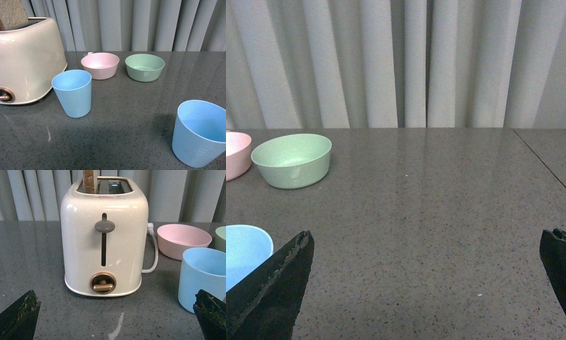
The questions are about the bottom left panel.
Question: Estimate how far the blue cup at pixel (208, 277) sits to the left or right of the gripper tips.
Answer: Right 134 millimetres.

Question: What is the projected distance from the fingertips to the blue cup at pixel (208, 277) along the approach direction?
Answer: 115 millimetres.

